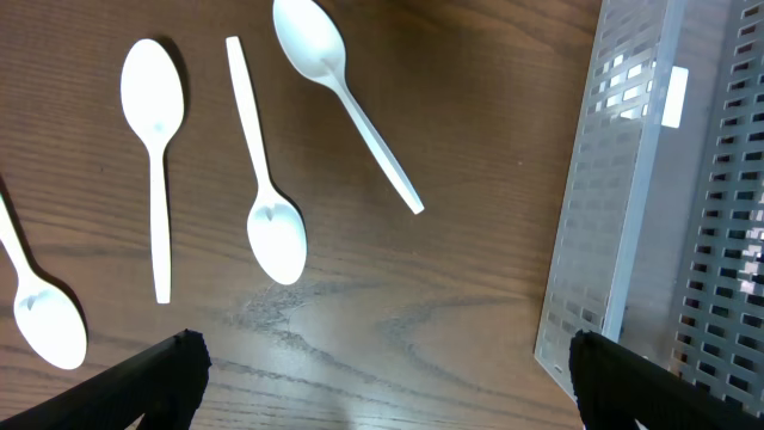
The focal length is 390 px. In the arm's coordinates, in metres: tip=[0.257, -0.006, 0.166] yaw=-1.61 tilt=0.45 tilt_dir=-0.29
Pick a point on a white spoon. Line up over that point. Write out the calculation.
White spoon: at (306, 30)
Where the gripper would land: (353, 258)
Gap right in the image ~ -0.034 m
Gap up in the image ~ 0.153 m
Image right, in the arm's axes = (cos(yaw), sin(yaw)) = (cos(-1.61), sin(-1.61)) = (-0.039, -0.999)
Image up, in the arm's axes = (-sin(yaw), cos(yaw)) = (0.999, -0.039)
Move = gap right * image right + gap up * image up = -0.034 * (-0.039, -0.999) + 0.153 * (0.999, -0.039) = (0.154, 0.028) m
Target = tip + move = (0.257, -0.006) + (0.154, 0.028) = (0.411, 0.022) m
Distance to move = sqrt(0.154**2 + 0.028**2) = 0.157 m
Lined up before the move (within 0.02 m)? 0.157 >= 0.02, so no
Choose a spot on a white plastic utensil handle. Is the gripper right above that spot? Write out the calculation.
White plastic utensil handle: at (160, 216)
Where the gripper would land: (353, 258)
Gap right in the image ~ -0.128 m
Gap up in the image ~ 0.028 m
Image right, in the arm's axes = (cos(yaw), sin(yaw)) = (cos(-1.61), sin(-1.61)) = (-0.039, -0.999)
Image up, in the arm's axes = (-sin(yaw), cos(yaw)) = (0.999, -0.039)
Move = gap right * image right + gap up * image up = -0.128 * (-0.039, -0.999) + 0.028 * (0.999, -0.039) = (0.033, 0.127) m
Target = tip + move = (0.257, -0.006) + (0.033, 0.127) = (0.290, 0.121) m
Distance to move = sqrt(0.033**2 + 0.127**2) = 0.131 m
Lined up (within 0.02 m)? 0.131 >= 0.02, so no
